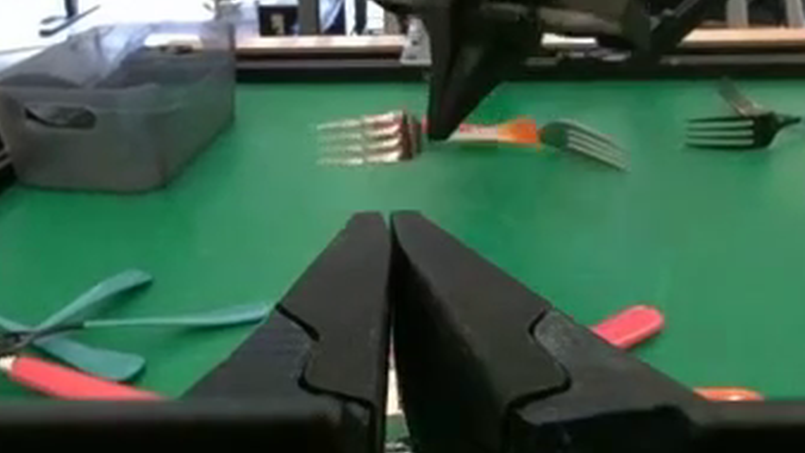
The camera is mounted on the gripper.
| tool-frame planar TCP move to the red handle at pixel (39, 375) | 13.6 cm to the left, then 17.6 cm down. |
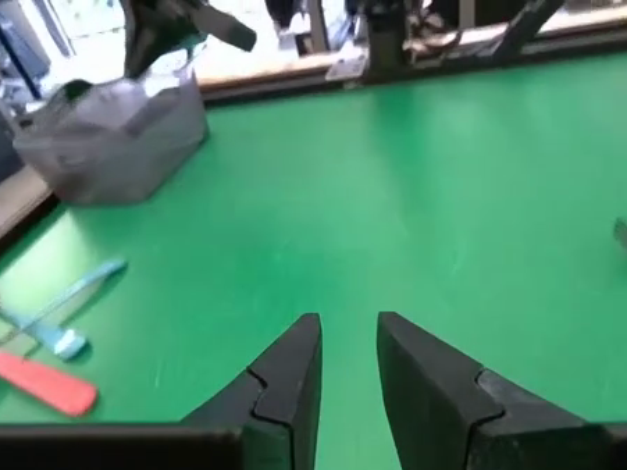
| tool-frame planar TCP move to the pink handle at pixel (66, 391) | 16.1 cm to the left, then 12.0 cm down. |
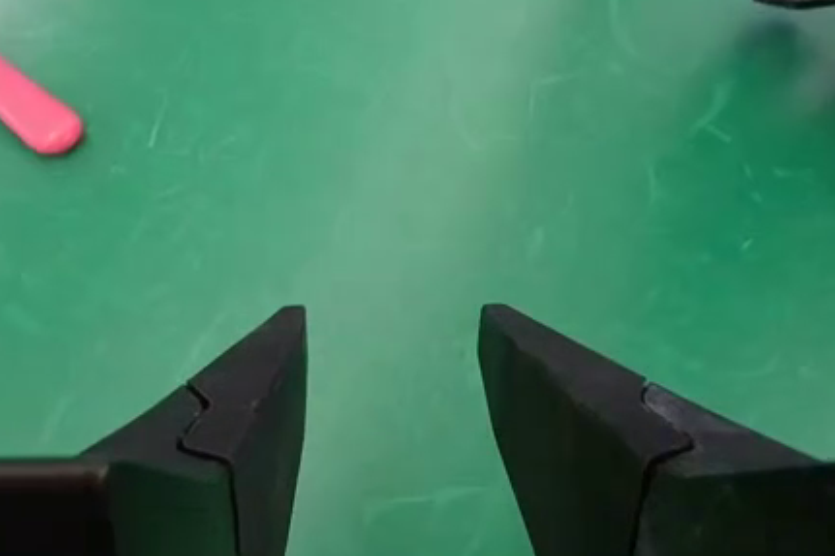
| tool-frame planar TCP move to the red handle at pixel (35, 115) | 11.8 cm to the left, then 1.6 cm up. |
